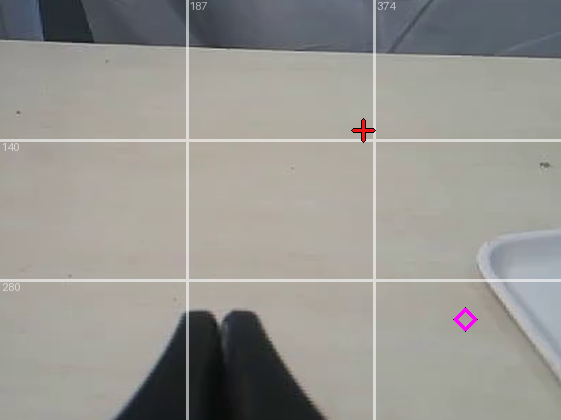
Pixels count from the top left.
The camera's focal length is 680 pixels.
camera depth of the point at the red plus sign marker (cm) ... 52.8
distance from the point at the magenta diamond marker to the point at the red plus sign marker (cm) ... 20.0
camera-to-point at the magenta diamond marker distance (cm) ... 37.0
